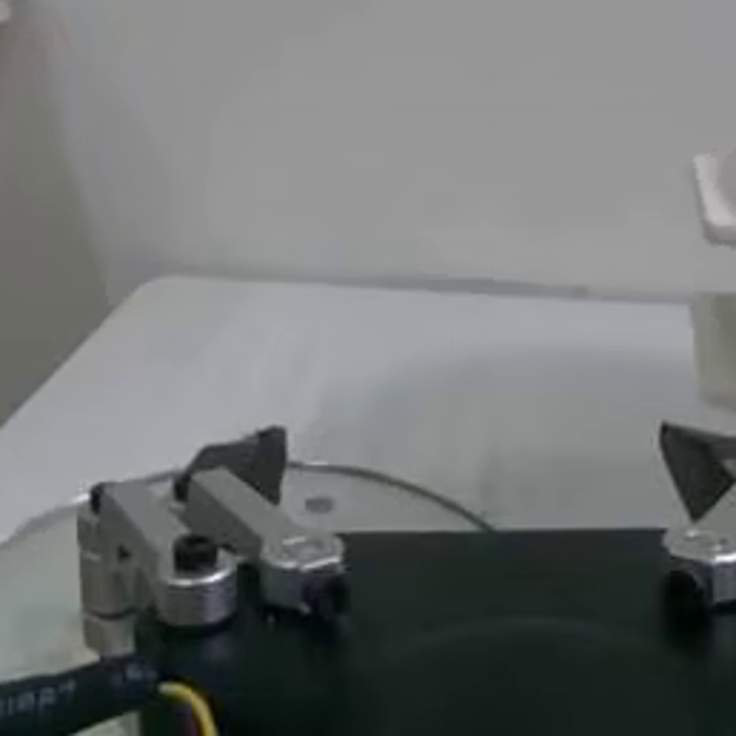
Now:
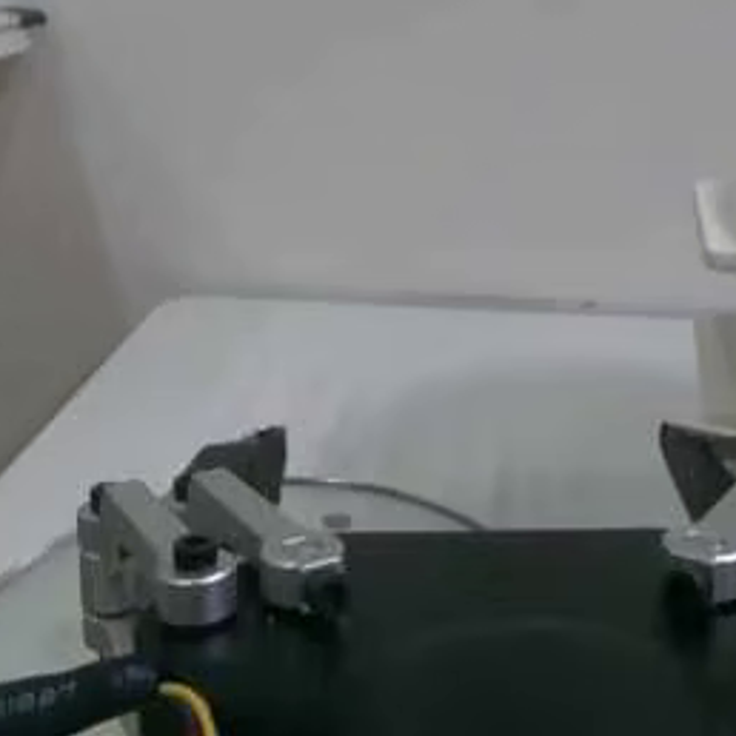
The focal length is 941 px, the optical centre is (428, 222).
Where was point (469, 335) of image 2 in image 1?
[458, 318]
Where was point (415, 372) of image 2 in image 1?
[402, 354]
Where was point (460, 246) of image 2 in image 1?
[450, 228]
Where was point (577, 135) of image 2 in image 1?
[571, 116]
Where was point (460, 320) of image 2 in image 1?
[449, 303]
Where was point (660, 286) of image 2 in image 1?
[653, 271]
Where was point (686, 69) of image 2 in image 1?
[682, 50]
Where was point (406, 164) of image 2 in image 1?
[396, 143]
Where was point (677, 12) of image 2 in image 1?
out of view
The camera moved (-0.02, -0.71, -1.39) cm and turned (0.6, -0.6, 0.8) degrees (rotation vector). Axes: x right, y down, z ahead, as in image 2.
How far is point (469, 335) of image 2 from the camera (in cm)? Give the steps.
Same point in image 1: (458, 318)
Lens distortion: small
Without the rotation = (458, 318) rotated by (-0.6, 0.6, -0.8) degrees = (469, 328)
Parallax in y = 328 - 335 = -7 px, too small to triangulate
Estimated depth ~ 67.5 cm
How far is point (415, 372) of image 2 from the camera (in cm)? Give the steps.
Same point in image 1: (402, 354)
Lens distortion: small
Without the rotation = (402, 354) rotated by (-0.6, 0.6, -0.8) degrees = (414, 364)
Parallax in y = 364 - 372 = -8 px, too small to triangulate
Estimated depth ~ 62.7 cm
